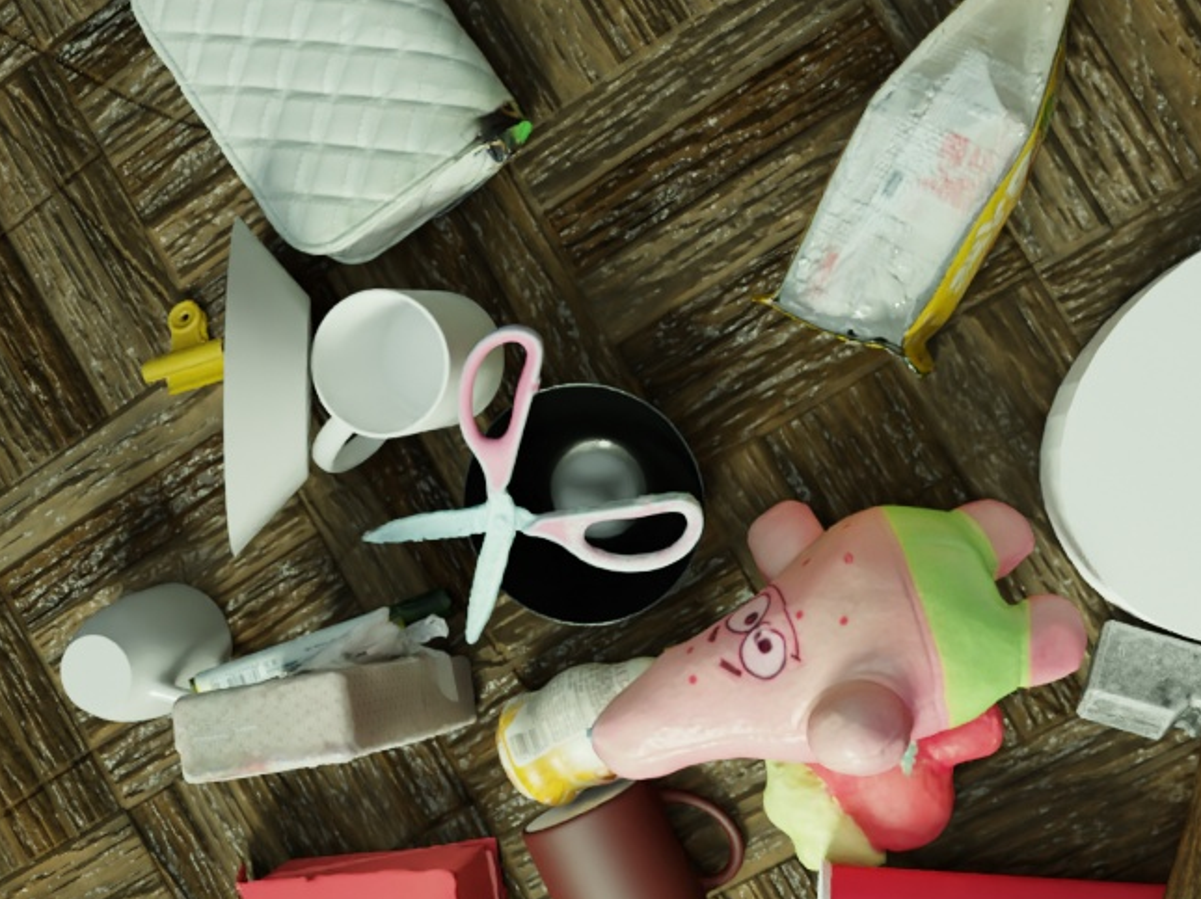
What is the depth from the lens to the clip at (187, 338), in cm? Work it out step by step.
Opposite edges: (182, 300), (181, 393)
True size across the view ≈ 5.3 cm
Size in the image = sqrt((182 - 181)^2 + (393 - 300)^2) = 93 px
Focal length ≈ 1710 px
Distance from the camera = focal length * true size / size in the image = 1710 * 5.3 / 93 = 97.5 cm
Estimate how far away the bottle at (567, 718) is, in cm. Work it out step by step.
Opposite edges: (496, 737), (654, 662)
True size across the view ≈ 9.1 cm
Size in the image = sqrt((654 - 496)^2 + (737 - 662)^2) = 175 px
Distance from the camera = focal length * true size / size in the image = 1710 * 9.1 / 175 = 88.9 cm
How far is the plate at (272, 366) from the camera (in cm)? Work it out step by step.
Opposite edges: (240, 219), (238, 556)
True size across the view ≈ 17.4 cm
Size in the image = sqrt((240 - 238)^2 + (556 - 219)^2) = 337 px
Distance from the camera = focal length * true size / size in the image = 1710 * 17.4 / 337 = 88.3 cm
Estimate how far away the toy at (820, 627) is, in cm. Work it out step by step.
Opposite edges: (634, 678), (1075, 671)
True size across the view ≈ 21.0 cm
Size in the image = sqrt((1075 - 634)^2 + (678 - 671)^2) = 441 px
Distance from the camera = focal length * true size / size in the image = 1710 * 21.0 / 441 = 81.4 cm
